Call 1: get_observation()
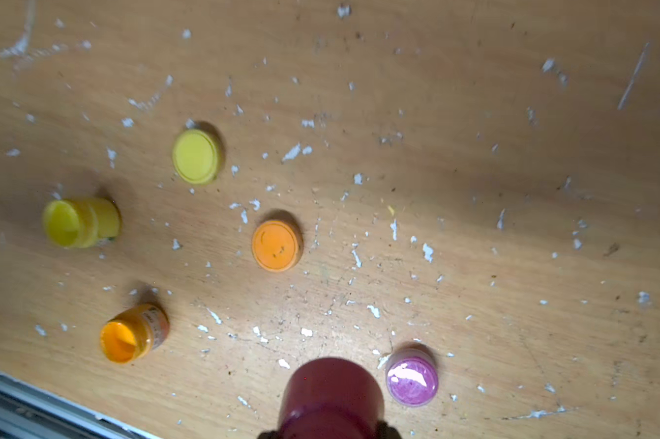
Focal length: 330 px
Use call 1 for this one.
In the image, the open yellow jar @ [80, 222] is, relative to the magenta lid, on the left.
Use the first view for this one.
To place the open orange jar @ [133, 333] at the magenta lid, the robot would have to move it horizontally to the right in the image.
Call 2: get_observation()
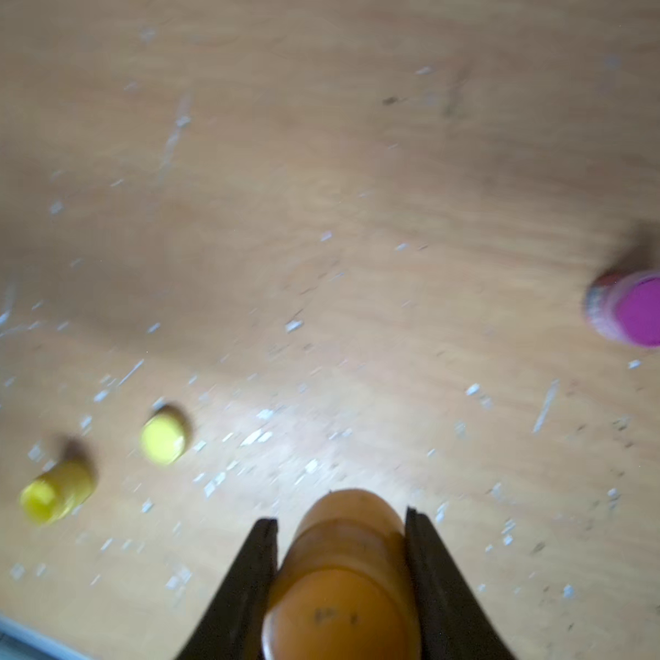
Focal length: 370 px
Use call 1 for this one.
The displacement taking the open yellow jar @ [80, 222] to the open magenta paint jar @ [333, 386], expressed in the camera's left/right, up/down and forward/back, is 16cm right, 6cm down and 13cm back.
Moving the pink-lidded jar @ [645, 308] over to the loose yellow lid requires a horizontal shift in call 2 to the left.
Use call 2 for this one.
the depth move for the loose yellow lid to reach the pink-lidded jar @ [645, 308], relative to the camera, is closer
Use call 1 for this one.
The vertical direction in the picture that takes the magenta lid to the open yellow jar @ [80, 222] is up.
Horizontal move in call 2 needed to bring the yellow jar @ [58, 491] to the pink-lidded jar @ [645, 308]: right.
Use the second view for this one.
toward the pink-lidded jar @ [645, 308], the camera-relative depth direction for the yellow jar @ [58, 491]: closer
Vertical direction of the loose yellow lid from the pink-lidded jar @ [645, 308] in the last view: down
